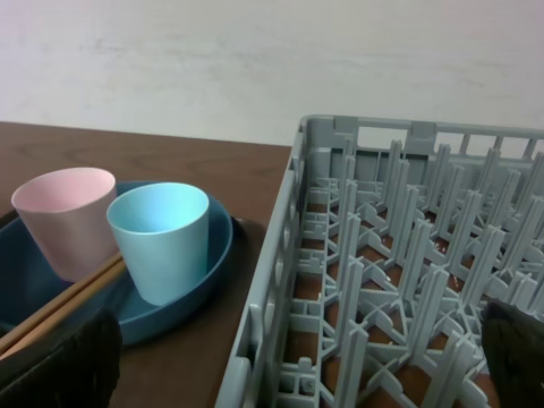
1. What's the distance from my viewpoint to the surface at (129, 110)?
~64.2 cm.
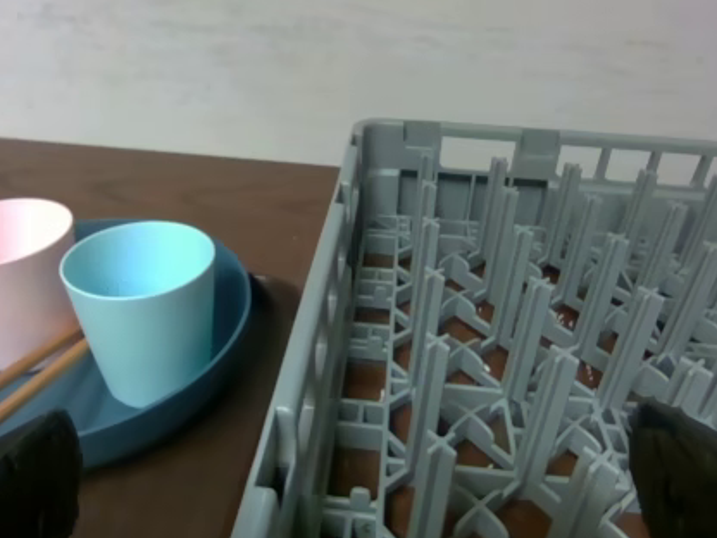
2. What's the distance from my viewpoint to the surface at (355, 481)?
~27.7 cm.
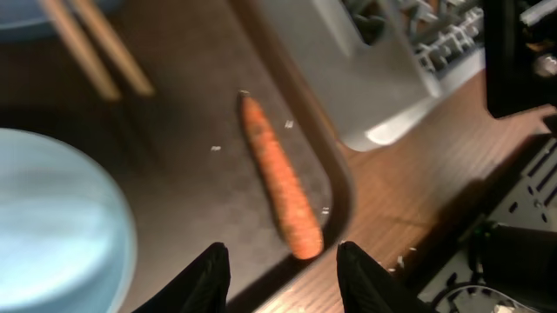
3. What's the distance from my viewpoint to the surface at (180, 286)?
~6.6 cm.
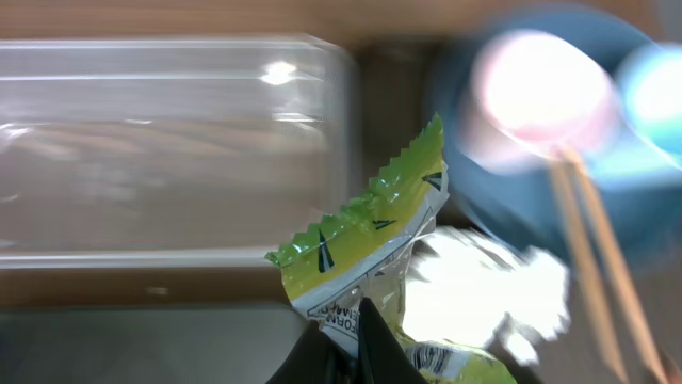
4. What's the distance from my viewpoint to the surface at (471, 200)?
~27.5 cm.
